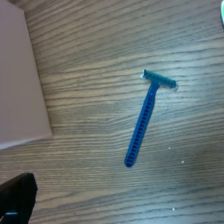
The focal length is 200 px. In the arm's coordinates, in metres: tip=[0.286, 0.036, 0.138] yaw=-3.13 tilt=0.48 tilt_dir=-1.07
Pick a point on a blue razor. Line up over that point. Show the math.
Blue razor: at (143, 121)
Spot straight below the gripper: (159, 139)
Offset right in the picture ≈ -0.018 m
Offset up in the picture ≈ 0.021 m
Picture right, in the arm's axes = (cos(yaw), sin(yaw)) = (cos(-3.13), sin(-3.13)) = (-1.000, -0.012)
Picture up, in the arm's axes = (-sin(yaw), cos(yaw)) = (0.012, -1.000)
Move = offset right × picture right + offset up × picture up = -0.018 × (-1.000, -0.012) + 0.021 × (0.012, -1.000) = (0.018, -0.021) m
Target = tip + move = (0.286, 0.036) + (0.018, -0.021) = (0.304, 0.015) m
Distance to move = √(0.018² + (-0.021)²) = 0.028 m
Lined up to begin with (within 0.02 m)? 0.028 ≥ 0.02, so no
